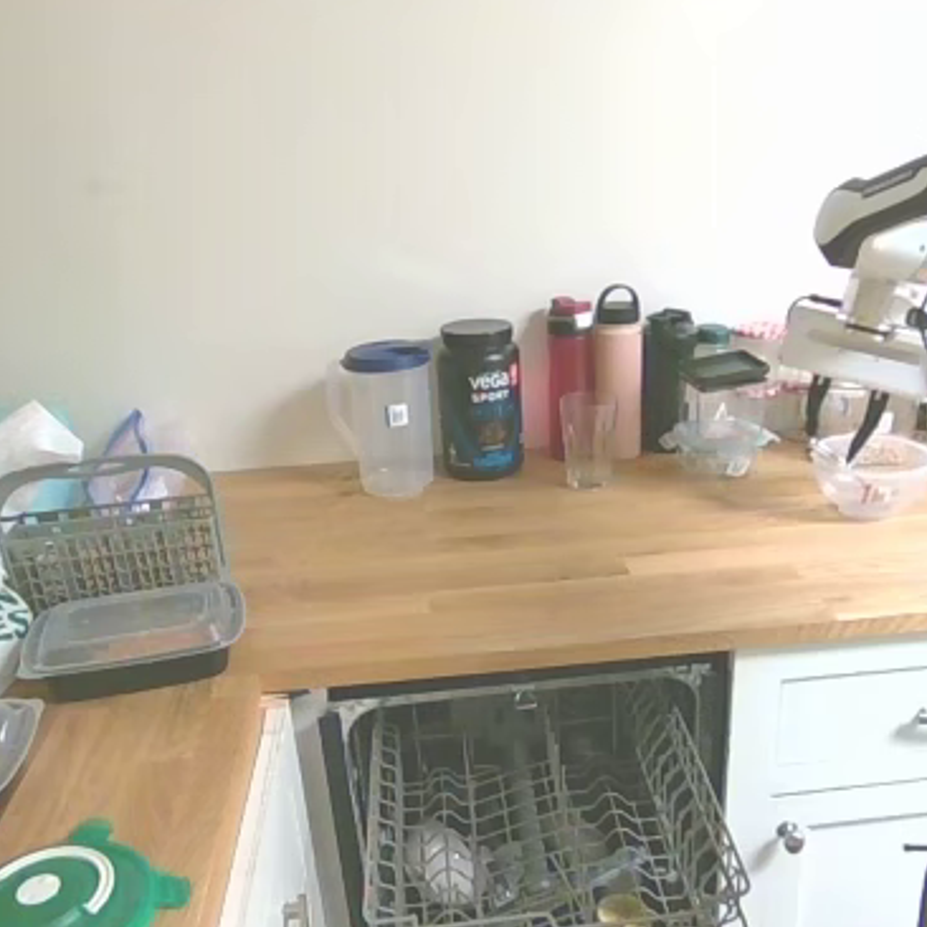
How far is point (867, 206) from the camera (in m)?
1.06
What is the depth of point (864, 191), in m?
1.07
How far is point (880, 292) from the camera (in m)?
1.21
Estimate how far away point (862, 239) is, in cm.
108.4
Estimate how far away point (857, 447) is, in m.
1.26
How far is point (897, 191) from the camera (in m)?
1.02
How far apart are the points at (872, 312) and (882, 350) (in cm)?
5.3
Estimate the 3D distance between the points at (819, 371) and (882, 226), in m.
0.26
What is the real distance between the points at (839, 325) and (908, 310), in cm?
8.4
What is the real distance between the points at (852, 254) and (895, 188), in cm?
10.2
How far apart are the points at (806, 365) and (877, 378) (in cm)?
8.8
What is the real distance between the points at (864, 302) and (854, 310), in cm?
1.5
